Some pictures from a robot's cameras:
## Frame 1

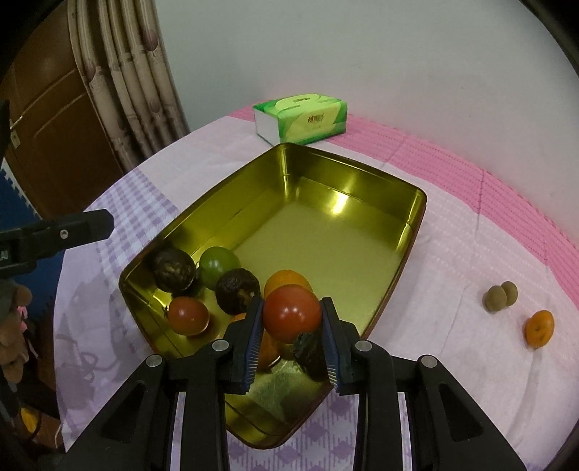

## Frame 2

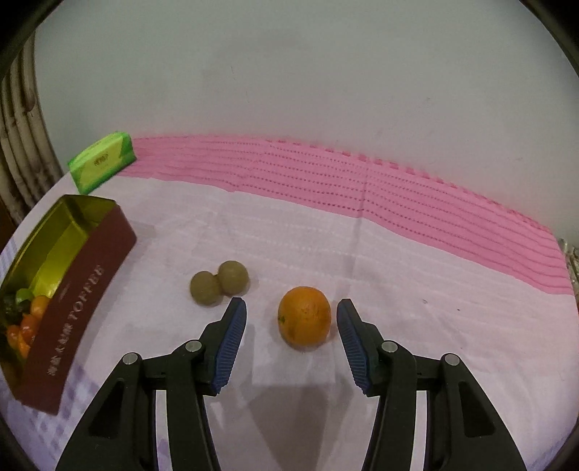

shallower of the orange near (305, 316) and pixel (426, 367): Pixel (426, 367).
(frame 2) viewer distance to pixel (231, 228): 8 inches.
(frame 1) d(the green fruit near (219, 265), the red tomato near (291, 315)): 4 inches.
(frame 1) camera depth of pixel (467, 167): 11 inches.
